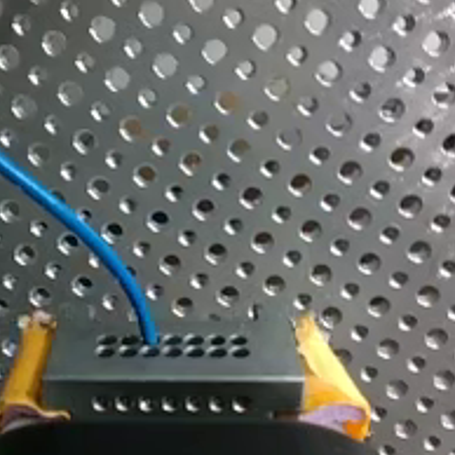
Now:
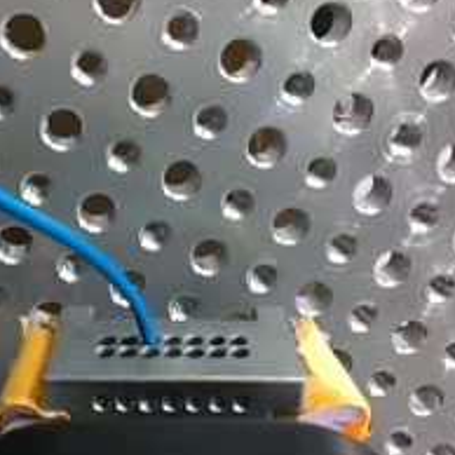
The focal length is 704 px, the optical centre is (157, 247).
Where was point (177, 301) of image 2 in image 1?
[365, 369]
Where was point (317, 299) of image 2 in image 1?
[446, 380]
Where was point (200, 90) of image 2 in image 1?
[395, 264]
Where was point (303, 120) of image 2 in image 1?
[449, 284]
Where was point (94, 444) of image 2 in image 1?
on the gripper
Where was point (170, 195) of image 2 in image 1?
[371, 313]
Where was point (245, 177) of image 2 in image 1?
[413, 309]
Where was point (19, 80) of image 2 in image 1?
[304, 250]
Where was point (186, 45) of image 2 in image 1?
[391, 242]
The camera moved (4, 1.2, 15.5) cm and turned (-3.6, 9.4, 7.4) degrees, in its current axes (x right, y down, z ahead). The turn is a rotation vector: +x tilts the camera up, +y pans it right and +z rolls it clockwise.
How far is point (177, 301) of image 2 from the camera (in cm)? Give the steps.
In image 1: (365, 369)
Lens distortion: small
Corrected for the turn = (365, 369) rotated by (3.6, -9.4, -7.4) degrees = (254, 301)
Shift in x = 254 - 177 = 77 px
Pixels from centre = 254 - 157 = 97 px
Depth = (focal length * move right - pixels from centre * move ahead) / shift = (704 * 4 - 97 * 15.5) / 77 = (2816 - 1503.5) / 77 = 1312.5 / 77 = 17.0 cm
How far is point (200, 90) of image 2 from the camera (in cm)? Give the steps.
In image 1: (395, 264)
Lens distortion: small
Corrected for the turn = (395, 264) rotated by (3.6, -9.4, -7.4) degrees = (270, 198)
Shift in y = 198 - 90 = 108 px
Pixels from centre = 198 - 247 = -49 px
Depth = (focal length * move down - pixels from centre * move ahead) / shift = (704 * 1.2 - (-49) * 15.5) / 108 = (844.8 - (-759.5)) / 108 = 1604.3 / 108 = 14.9 cm
